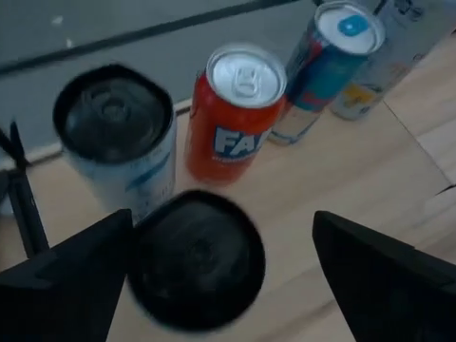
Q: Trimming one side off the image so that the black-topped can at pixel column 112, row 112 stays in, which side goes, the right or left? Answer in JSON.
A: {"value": "right"}
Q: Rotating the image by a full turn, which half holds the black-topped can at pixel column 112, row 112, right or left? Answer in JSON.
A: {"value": "left"}
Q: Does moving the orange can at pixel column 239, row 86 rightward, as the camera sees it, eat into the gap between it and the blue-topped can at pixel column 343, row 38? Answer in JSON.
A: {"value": "yes"}
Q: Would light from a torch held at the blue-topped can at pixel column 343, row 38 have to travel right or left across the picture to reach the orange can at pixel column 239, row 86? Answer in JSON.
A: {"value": "left"}
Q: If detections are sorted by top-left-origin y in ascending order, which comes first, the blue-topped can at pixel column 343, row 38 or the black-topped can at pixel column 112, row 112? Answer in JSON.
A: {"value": "the blue-topped can"}
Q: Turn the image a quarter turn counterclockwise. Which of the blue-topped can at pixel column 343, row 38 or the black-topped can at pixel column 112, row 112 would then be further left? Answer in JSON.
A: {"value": "the blue-topped can"}
